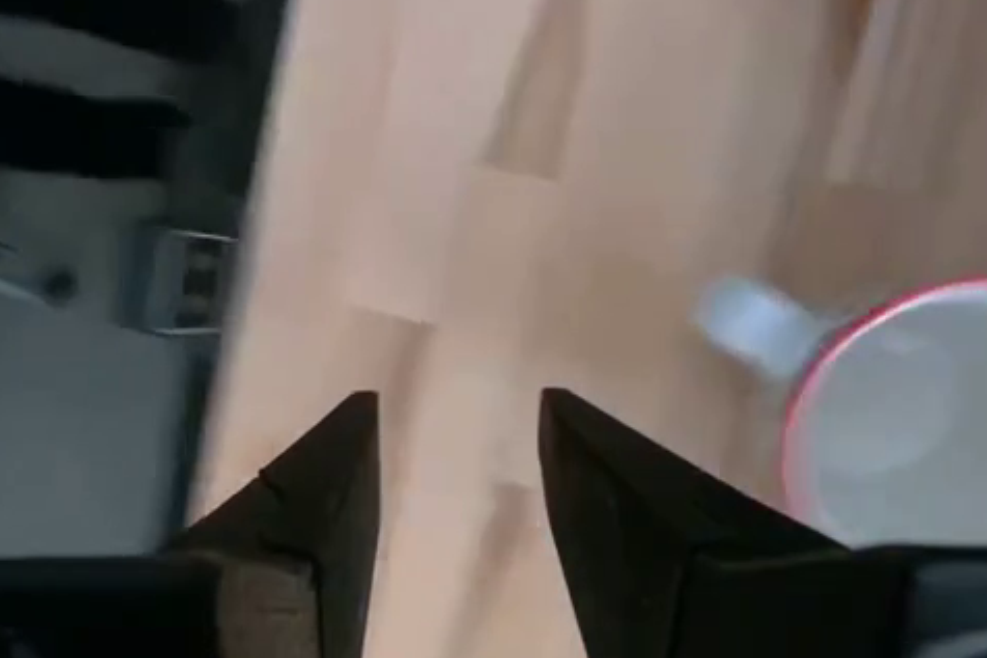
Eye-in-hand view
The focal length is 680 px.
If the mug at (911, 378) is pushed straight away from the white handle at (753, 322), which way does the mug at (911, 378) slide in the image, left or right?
right
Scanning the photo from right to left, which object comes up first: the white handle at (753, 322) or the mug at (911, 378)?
the mug
